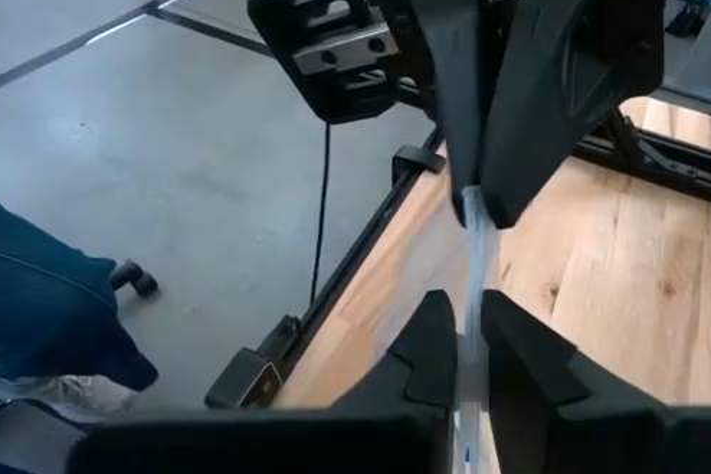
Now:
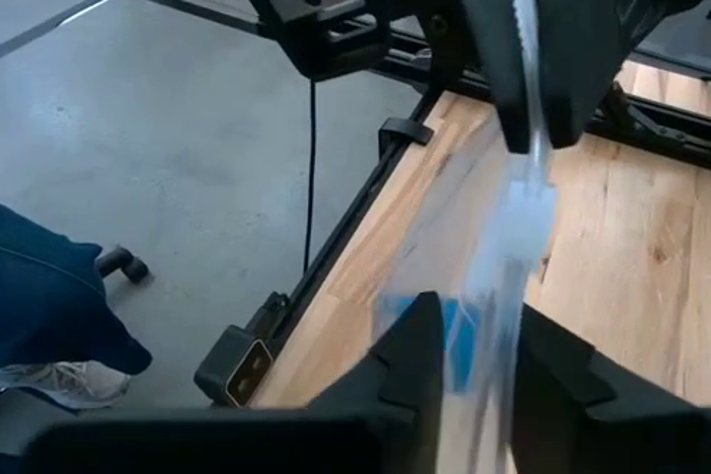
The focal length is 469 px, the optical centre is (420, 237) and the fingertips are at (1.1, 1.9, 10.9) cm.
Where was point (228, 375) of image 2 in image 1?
[239, 397]
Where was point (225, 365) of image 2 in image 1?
[236, 387]
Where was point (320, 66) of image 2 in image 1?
[335, 112]
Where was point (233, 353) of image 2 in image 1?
[245, 375]
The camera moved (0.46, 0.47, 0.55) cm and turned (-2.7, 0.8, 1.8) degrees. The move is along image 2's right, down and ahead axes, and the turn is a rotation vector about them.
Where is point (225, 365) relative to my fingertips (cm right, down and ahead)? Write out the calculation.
In image 1: (236, 387)
Lens distortion: small
Corrected for the turn = (236, 387) rotated by (2.7, -0.8, -1.8) degrees = (235, 369)
Disparity in x = 235 - 225 = 10 px
Pixels from centre = 235 - 420 = -185 px
Depth = (focal length * move right - pixels from centre * move ahead) / disparity = (469 * 0.46 - (-185) * 0.55) / 10 = (215.74 - (-101.75)) / 10 = 317.49 / 10 = 31.7 cm
Right of the camera = (x - centre x) * depth / focal length = (225 - 420) * 31.7 / 469 = -13.2 cm
Down from the camera = (y - centre y) * depth / focal length = (365 - 237) * 31.7 / 469 = 8.7 cm
Offset = (right, down, depth) - fingertips = (-13.2, 8.7, 31.7) - (1.1, 1.9, 10.9) = (-14.3, 6.8, 20.8) cm
Between the fingers? no
